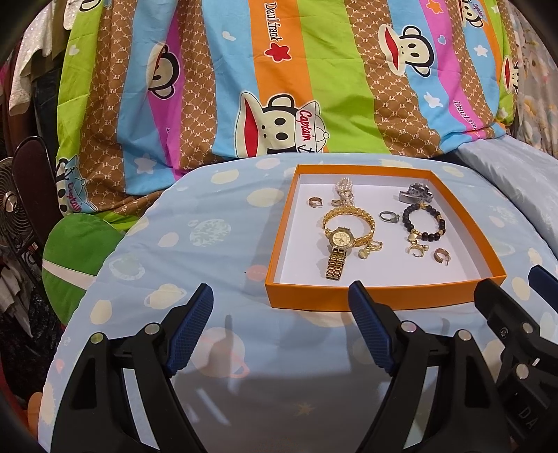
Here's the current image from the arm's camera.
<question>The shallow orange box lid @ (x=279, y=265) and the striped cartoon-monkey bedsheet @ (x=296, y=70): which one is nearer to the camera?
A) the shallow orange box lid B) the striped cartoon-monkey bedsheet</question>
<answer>A</answer>
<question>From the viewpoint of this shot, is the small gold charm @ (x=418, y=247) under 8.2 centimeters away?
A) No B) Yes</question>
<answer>A</answer>
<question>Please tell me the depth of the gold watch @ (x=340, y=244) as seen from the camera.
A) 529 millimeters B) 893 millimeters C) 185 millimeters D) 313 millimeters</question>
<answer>C</answer>
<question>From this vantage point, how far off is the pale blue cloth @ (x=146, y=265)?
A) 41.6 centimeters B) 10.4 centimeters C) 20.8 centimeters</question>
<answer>C</answer>
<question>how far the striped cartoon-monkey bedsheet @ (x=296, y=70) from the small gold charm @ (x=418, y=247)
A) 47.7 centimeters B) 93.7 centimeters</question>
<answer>A</answer>
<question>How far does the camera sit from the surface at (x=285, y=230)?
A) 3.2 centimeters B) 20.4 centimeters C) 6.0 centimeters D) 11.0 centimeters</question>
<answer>B</answer>
